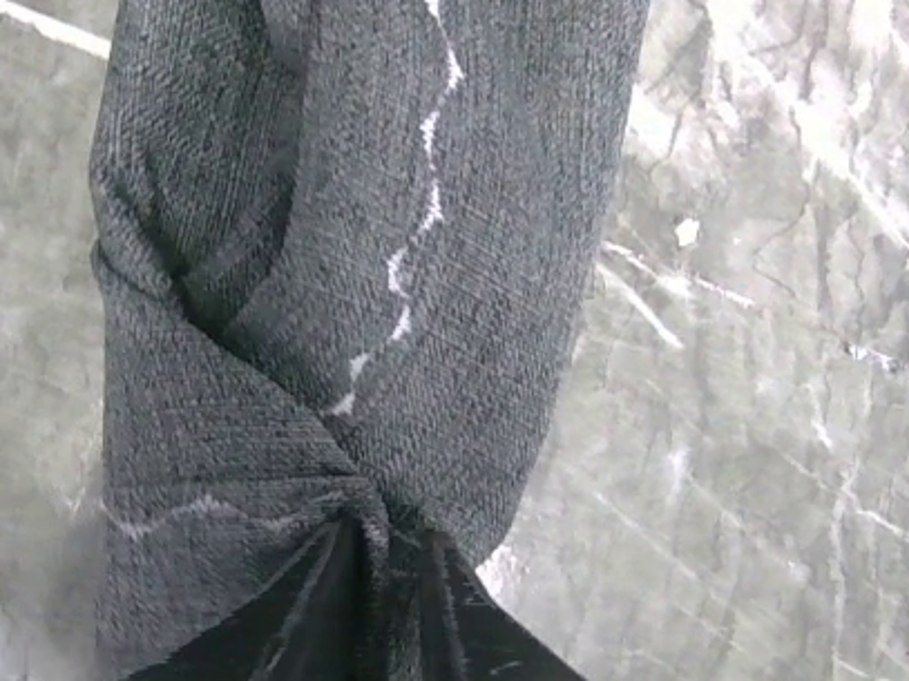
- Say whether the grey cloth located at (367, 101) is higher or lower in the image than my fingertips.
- Higher.
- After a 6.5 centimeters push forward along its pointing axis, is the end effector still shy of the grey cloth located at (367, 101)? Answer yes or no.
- No.
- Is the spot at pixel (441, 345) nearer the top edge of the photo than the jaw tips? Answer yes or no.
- Yes.
